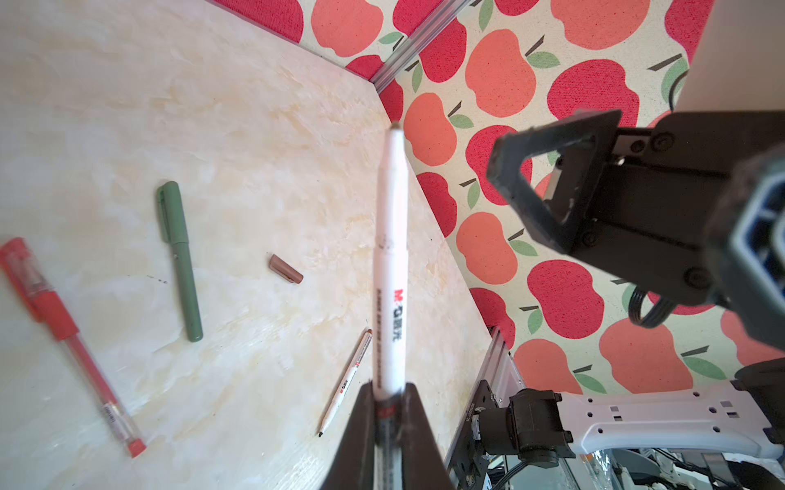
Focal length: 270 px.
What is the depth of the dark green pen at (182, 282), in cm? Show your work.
Physical span ≈ 13.5 cm
Edges: (166, 183), (192, 342)
Span in the image = √((192 − 166)² + (342 − 183)²) = 161 px
Depth = focal length × physical span ÷ span in the image = 270 × 13.5 ÷ 161 = 22.6 cm
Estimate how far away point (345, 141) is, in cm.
53.0
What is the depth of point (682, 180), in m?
0.11
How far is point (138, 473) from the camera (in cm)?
17.9
